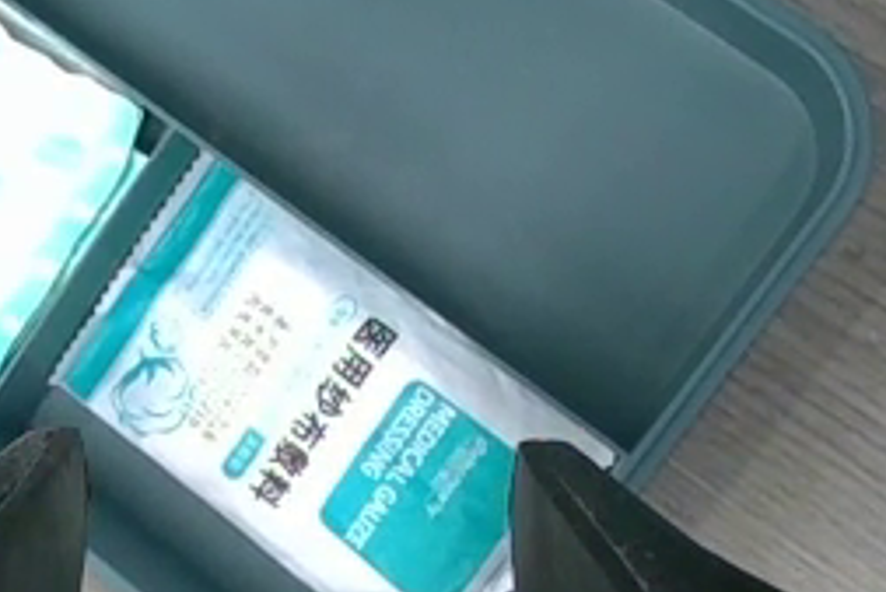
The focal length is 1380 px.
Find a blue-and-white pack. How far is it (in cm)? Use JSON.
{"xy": [288, 383], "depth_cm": 27.2}
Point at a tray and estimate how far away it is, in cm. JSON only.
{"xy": [537, 110], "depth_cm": 26.8}
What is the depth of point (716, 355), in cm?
23.5
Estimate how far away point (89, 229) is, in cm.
28.1
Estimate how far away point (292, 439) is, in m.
0.271
